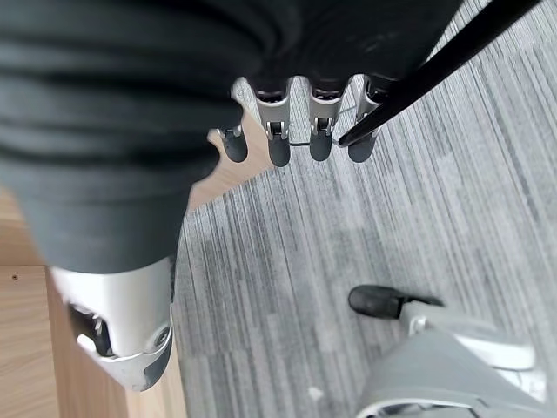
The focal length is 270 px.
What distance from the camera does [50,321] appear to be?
738 mm

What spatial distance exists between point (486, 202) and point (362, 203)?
0.761 ft

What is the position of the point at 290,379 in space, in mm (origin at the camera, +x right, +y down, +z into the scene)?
(58, 355, 622)

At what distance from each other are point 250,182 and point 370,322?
42.8 cm

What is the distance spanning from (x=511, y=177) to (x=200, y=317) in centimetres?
75.2

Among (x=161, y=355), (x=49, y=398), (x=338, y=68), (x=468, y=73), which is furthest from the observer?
(x=49, y=398)

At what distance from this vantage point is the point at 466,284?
541 mm

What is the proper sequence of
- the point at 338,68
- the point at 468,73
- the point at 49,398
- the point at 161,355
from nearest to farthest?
the point at 338,68
the point at 161,355
the point at 468,73
the point at 49,398

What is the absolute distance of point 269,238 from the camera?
67.6cm

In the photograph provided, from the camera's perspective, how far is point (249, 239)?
2.273 ft

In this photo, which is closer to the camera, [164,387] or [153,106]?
[153,106]

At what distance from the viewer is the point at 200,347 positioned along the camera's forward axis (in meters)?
0.702

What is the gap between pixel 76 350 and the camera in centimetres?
71.1

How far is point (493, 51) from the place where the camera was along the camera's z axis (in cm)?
58.2

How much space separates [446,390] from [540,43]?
74.4cm

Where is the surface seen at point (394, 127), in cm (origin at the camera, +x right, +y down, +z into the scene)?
(29.2, -21.1, 62.0)

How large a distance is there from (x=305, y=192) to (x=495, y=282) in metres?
0.413

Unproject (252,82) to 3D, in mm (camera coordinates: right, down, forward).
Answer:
(-4, -45, 88)

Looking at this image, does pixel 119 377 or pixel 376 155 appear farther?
pixel 376 155

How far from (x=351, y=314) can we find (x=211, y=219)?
1.351 ft

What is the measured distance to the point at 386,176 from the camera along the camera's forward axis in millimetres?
611

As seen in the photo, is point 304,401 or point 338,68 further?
point 304,401

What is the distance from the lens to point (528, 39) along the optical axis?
1.850 feet
